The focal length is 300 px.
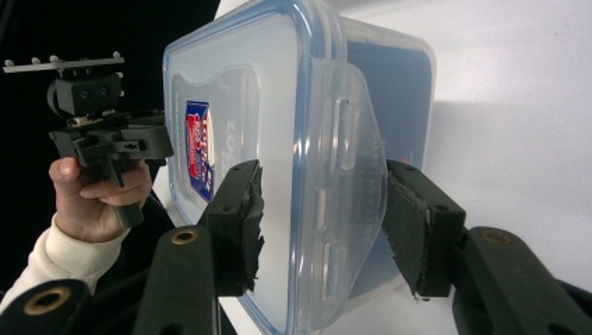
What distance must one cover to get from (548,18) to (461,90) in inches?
1.58

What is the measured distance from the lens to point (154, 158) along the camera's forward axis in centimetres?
22.2

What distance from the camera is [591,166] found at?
0.105 m

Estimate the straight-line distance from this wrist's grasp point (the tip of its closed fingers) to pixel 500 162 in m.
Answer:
0.080

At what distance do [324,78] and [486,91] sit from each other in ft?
0.331

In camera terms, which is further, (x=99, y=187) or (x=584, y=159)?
(x=99, y=187)

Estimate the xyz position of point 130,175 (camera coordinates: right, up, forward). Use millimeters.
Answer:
(-148, -6, 272)

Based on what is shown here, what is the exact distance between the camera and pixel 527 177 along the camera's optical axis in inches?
4.68

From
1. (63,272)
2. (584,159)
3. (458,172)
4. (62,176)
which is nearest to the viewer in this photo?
(584,159)

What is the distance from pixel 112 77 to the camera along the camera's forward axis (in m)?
0.277

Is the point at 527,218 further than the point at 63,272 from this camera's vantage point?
No

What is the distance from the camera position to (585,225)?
103mm

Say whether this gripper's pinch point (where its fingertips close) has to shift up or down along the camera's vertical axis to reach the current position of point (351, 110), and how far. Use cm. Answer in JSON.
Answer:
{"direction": "up", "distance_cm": 2.4}

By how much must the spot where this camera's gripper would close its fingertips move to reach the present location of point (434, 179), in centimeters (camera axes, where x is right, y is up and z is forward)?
(6.0, 0.3, 3.7)

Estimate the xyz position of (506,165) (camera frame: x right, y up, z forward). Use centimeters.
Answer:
(8.8, 0.1, 12.6)

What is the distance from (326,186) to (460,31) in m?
0.128

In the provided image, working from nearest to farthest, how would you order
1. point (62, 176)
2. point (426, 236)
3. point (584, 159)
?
point (426, 236)
point (584, 159)
point (62, 176)

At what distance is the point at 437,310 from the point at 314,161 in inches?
3.95

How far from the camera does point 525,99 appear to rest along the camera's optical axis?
0.410 feet

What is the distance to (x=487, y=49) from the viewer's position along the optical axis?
0.141 m

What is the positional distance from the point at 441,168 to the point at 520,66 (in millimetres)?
54

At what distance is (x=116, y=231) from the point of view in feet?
1.077

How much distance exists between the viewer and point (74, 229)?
0.315 meters

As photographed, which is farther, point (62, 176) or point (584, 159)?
point (62, 176)

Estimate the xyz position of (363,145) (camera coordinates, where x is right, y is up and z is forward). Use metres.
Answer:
(0.021, 0.007, 0.091)

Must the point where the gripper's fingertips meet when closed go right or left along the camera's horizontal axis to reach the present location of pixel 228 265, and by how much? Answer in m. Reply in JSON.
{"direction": "left", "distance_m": 0.025}

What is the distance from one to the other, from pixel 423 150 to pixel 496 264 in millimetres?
96
